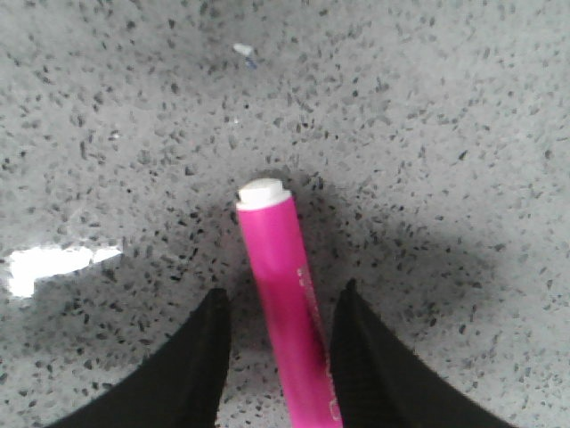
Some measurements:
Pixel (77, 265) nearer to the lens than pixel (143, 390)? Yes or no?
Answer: No
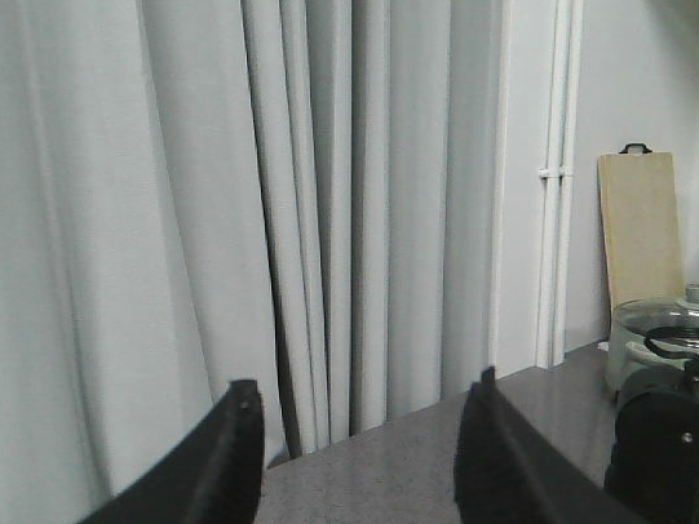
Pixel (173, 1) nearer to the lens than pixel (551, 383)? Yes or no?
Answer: Yes
